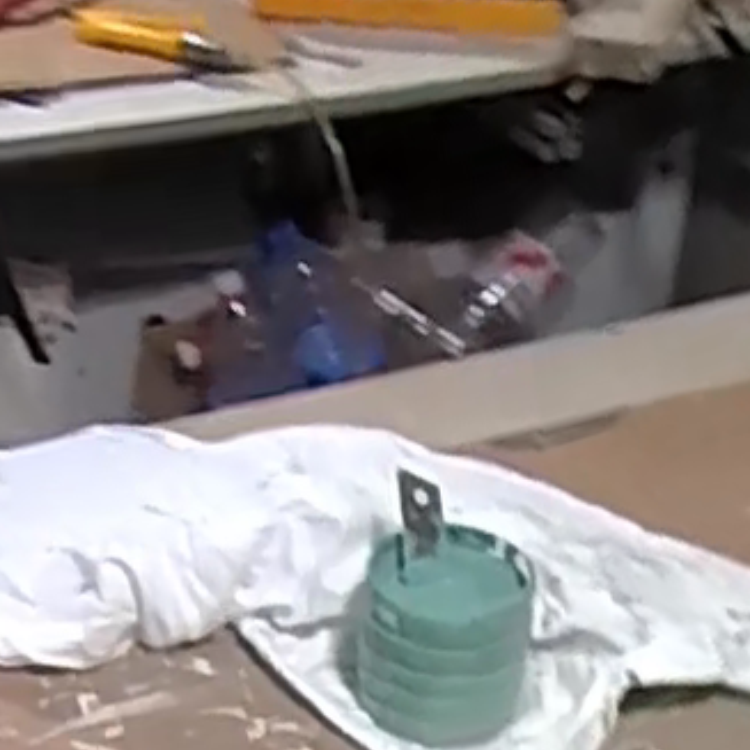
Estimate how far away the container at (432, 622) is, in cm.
59.3
